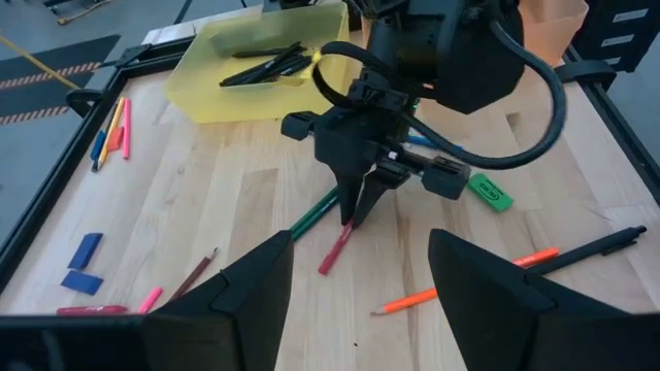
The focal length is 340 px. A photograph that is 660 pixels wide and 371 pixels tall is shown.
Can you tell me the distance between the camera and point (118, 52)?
2.806 meters

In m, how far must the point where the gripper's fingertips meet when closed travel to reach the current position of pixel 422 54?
0.164

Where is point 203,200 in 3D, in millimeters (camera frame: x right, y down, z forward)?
(-164, 14, 424)

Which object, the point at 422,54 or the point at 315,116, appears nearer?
the point at 422,54

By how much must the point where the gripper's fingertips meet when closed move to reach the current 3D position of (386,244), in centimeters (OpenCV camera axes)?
(4.3, 3.6, 22.5)

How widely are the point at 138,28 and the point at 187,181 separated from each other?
3.319 m

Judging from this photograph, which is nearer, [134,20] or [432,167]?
[432,167]

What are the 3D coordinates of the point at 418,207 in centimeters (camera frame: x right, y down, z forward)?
(9.0, 1.9, 35.0)

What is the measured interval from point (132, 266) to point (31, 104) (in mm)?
3144

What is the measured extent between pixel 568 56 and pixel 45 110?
3.230m

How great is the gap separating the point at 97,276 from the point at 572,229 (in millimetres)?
512

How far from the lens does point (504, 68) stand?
0.218 meters

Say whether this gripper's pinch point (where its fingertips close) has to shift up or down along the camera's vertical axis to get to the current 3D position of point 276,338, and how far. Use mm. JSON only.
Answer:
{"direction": "down", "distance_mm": 20}

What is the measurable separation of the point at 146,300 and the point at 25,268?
0.211 metres

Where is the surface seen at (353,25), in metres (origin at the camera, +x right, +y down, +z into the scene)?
(0.035, -0.280, 0.566)

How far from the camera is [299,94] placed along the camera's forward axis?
17.19 inches

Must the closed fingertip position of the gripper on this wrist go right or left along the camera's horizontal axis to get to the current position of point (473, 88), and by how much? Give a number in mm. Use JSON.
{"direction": "right", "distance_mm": 82}

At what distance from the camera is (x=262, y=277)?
73mm

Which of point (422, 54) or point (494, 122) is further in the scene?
point (494, 122)

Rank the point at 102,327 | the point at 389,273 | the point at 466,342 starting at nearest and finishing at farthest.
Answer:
the point at 102,327, the point at 466,342, the point at 389,273

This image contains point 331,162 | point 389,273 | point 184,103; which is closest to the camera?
point 331,162

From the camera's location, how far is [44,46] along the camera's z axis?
3.227 m

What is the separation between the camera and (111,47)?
9.487 feet

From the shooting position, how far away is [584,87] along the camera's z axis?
39.5 centimetres

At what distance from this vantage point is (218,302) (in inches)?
2.41

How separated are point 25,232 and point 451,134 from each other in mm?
575

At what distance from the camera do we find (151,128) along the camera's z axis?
0.543 metres
